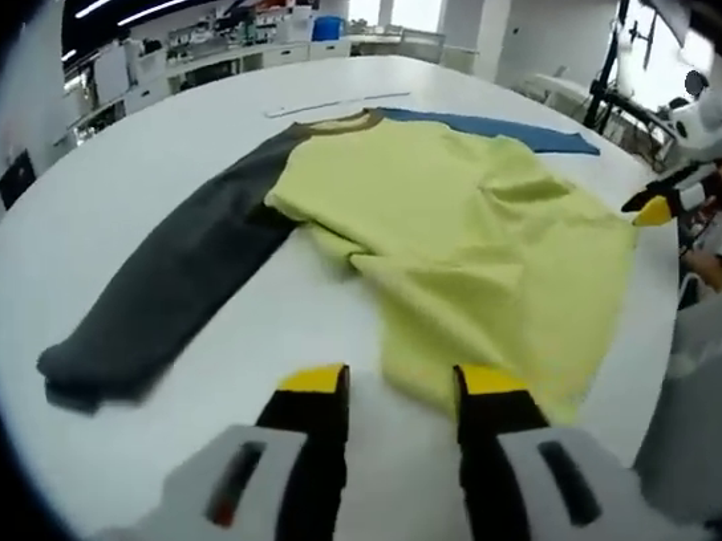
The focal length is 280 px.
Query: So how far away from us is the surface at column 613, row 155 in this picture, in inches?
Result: 15.3
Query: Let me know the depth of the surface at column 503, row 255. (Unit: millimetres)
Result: 175
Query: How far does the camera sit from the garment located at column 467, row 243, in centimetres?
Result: 19.3
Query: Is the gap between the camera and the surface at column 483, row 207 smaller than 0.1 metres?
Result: no
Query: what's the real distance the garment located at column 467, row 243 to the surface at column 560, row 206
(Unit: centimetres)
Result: 15.4
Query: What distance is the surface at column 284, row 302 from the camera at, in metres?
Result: 0.171
